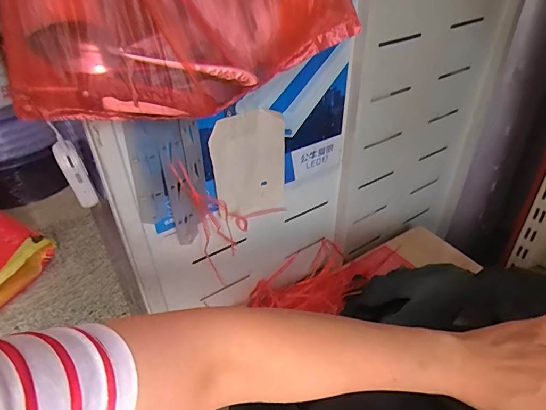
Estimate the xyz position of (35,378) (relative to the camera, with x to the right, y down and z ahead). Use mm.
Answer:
(-112, 82, 185)

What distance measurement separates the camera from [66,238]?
1.463 meters

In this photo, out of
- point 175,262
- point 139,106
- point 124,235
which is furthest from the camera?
point 175,262

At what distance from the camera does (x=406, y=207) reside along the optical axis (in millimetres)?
813

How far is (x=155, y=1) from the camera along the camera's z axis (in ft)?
0.957

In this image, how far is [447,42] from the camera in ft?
2.005

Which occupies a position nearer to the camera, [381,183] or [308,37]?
[308,37]

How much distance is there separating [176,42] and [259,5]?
0.241 feet

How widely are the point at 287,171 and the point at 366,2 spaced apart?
9.08 inches

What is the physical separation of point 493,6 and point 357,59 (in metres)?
0.304

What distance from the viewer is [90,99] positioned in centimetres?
32.2

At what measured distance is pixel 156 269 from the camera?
51.0 cm

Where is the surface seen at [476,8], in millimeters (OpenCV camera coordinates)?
(319, -307, 615)

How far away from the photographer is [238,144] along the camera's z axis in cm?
48.5

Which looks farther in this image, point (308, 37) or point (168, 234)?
point (168, 234)

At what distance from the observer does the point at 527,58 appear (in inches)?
29.15

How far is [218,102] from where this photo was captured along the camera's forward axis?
37.1 cm

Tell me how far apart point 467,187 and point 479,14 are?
1.261 feet

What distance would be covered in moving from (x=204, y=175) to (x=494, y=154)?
2.246ft

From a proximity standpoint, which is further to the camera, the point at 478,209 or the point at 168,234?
the point at 478,209

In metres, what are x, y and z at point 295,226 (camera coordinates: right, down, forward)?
(0.036, 0.035, 0.629)

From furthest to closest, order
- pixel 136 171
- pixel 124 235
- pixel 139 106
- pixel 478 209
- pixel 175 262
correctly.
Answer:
pixel 478 209 → pixel 175 262 → pixel 124 235 → pixel 136 171 → pixel 139 106

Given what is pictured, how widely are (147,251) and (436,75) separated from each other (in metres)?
0.526
